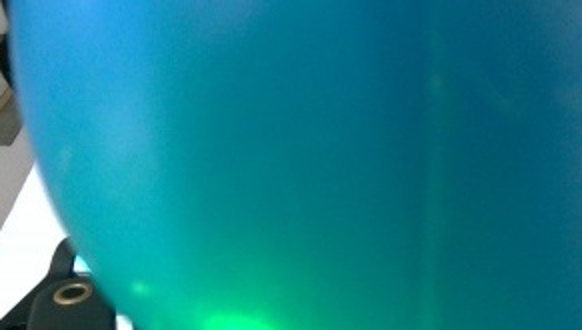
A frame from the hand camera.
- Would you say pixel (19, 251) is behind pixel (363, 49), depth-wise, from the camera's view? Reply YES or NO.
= YES
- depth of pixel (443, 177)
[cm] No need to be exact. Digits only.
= 5
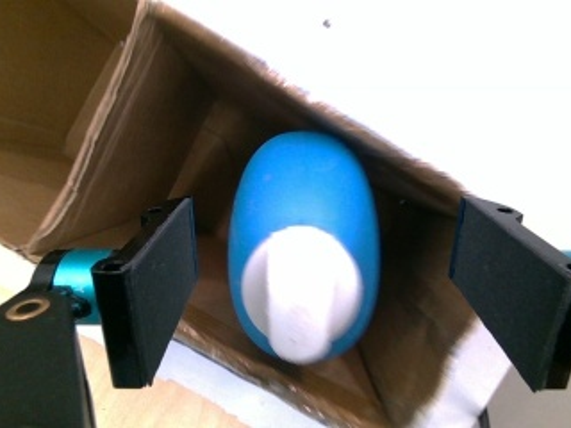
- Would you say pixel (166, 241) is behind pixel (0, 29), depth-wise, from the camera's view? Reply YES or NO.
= NO
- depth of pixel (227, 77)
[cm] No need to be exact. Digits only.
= 17
